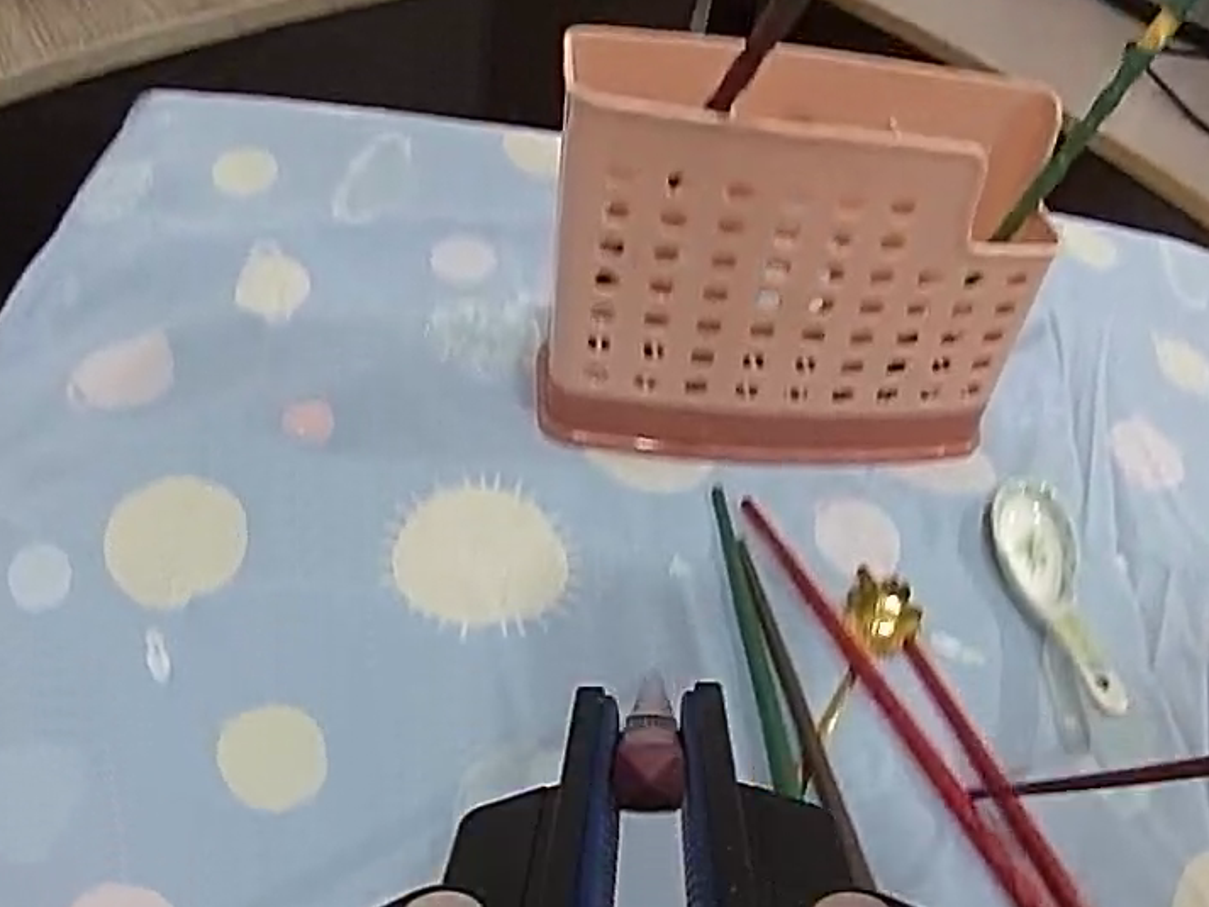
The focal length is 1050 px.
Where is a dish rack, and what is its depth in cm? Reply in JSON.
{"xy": [774, 280], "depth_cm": 35.4}
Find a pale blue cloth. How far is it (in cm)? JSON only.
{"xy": [284, 304], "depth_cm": 43.1}
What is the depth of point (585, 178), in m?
0.328
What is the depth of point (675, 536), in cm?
37.7
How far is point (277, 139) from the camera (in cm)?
50.2
